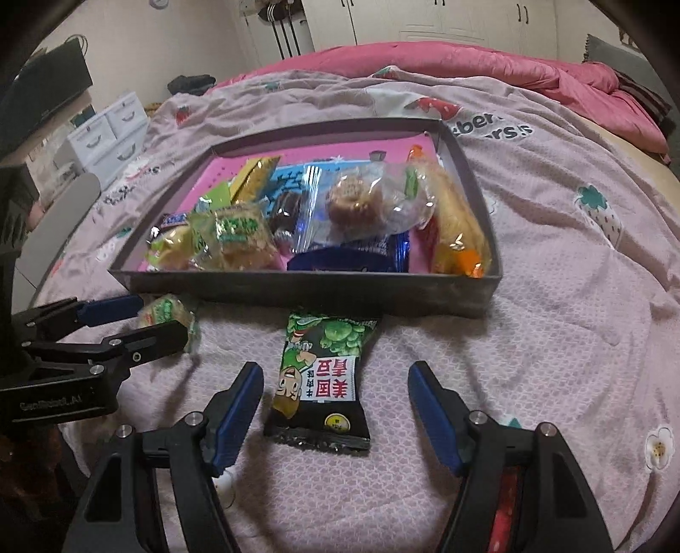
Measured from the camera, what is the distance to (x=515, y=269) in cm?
13.6

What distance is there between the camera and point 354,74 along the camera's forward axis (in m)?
0.463

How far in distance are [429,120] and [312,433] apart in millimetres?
308

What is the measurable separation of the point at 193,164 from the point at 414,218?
29.9cm

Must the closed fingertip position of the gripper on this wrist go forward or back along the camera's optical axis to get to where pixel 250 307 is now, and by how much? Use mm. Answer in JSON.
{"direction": "forward", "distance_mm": 34}

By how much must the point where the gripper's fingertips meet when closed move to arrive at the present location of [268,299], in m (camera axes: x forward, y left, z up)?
(0.023, 0.042, 0.035)

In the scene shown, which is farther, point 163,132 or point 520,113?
point 163,132

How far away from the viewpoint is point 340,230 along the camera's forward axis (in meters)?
0.132

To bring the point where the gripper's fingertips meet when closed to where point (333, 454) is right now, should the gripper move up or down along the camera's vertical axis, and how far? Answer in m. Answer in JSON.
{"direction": "down", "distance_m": 0.036}

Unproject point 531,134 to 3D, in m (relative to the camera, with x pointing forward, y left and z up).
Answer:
(0.205, -0.237, 0.199)

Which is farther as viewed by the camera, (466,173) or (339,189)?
(466,173)

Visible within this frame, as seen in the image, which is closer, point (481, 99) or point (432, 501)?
point (432, 501)

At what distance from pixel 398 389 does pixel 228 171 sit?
311 millimetres

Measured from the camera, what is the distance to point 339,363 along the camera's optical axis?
112 millimetres

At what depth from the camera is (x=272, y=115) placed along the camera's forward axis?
0.374 m

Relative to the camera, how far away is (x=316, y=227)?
0.488 feet

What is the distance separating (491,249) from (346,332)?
0.289ft

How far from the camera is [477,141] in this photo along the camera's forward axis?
21.8cm

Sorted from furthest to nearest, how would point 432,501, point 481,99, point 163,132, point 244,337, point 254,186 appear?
point 163,132
point 481,99
point 254,186
point 244,337
point 432,501

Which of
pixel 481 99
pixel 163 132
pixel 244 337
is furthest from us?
pixel 163 132

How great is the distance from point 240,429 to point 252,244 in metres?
0.108

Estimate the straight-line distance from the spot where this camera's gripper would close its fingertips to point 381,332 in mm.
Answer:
29

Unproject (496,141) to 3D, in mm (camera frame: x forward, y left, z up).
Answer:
(202, -169, 166)

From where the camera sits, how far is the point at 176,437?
0.062 metres

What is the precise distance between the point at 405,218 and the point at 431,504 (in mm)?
135

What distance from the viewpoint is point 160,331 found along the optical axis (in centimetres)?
11.9

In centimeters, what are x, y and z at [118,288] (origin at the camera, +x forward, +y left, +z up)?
(19.6, 22.2, 0.9)
